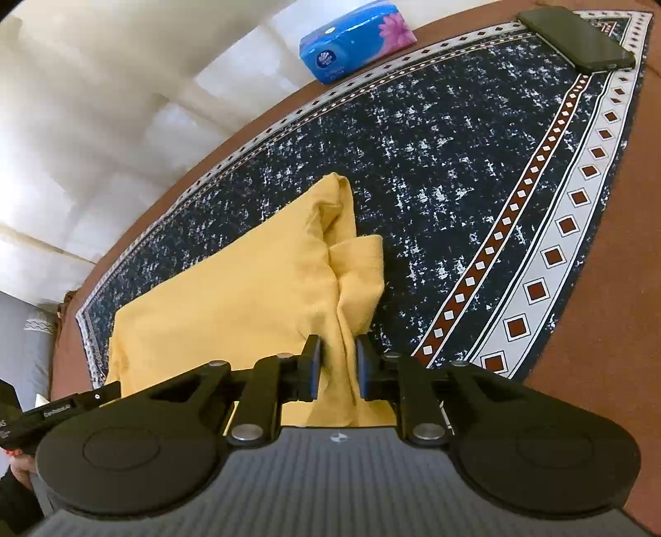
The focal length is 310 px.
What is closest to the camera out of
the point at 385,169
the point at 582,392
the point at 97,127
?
the point at 582,392

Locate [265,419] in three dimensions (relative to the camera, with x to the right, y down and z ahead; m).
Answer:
(-0.016, 0.031, 0.062)

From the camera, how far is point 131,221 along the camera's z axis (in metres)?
0.540

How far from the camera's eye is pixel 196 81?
33.7 centimetres

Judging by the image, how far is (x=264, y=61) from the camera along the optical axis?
13.05 inches

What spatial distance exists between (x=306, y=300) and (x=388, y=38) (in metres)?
0.297

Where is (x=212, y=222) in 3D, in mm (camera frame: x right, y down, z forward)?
(-128, -56, 293)

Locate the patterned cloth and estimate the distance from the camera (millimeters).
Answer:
(454, 165), 168 millimeters

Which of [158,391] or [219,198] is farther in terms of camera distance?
[219,198]

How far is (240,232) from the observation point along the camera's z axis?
0.255 metres

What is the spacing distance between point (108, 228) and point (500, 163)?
71.5 cm

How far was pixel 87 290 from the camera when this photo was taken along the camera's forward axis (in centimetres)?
56.6

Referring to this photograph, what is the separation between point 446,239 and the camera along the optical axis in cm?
15.3

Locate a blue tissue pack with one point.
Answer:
(355, 37)

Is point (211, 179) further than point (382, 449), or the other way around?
point (211, 179)

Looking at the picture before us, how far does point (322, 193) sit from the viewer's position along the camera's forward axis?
0.198 m

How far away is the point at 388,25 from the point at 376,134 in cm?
16.5

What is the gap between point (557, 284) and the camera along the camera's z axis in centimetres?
11.3

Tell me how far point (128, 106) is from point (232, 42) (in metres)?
0.190

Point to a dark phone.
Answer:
[578, 39]
